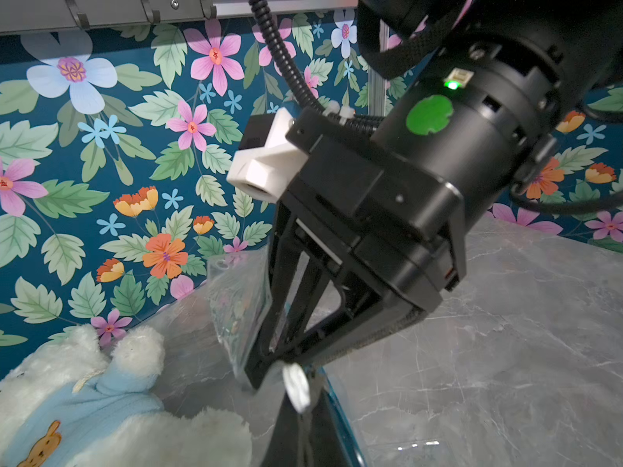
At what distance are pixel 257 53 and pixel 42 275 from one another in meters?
0.461

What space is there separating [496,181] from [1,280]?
1.731 ft

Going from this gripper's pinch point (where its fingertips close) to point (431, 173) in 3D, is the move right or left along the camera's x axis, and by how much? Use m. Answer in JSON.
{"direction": "right", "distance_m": 0.041}

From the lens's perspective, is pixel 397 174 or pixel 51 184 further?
pixel 51 184

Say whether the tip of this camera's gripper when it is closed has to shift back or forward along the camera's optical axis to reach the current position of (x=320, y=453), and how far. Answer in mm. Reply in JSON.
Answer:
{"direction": "back", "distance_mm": 34}

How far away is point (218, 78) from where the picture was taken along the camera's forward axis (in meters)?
0.432

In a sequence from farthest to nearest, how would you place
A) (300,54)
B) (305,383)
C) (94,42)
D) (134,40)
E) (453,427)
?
(300,54)
(134,40)
(94,42)
(453,427)
(305,383)

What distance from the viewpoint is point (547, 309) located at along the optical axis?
1.248 ft

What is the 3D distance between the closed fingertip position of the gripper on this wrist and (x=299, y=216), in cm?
6.0

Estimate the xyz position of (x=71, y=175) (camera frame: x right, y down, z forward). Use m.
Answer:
(-0.321, -0.073, 0.346)

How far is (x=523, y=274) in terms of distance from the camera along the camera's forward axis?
17.30 inches

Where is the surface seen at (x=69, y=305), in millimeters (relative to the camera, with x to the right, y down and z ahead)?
(-362, 101, 386)

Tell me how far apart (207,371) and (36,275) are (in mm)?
263

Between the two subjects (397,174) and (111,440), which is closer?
(397,174)

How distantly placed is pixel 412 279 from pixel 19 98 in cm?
45.1

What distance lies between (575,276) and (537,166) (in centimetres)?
47.9

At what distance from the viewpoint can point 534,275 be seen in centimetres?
43.5

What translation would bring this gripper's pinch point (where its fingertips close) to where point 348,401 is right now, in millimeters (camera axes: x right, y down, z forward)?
(44, 136, 215)

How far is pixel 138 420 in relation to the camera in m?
0.240

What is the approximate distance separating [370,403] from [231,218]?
1.268ft

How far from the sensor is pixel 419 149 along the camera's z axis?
3.66 inches

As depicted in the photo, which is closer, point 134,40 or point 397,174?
point 397,174

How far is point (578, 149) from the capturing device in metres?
0.488

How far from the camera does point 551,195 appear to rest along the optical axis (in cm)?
54.4

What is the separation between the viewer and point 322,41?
1.780ft

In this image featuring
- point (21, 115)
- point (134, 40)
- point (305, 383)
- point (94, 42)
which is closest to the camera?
point (305, 383)

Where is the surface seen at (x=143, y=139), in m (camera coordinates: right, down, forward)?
(-0.251, -0.132, 0.388)
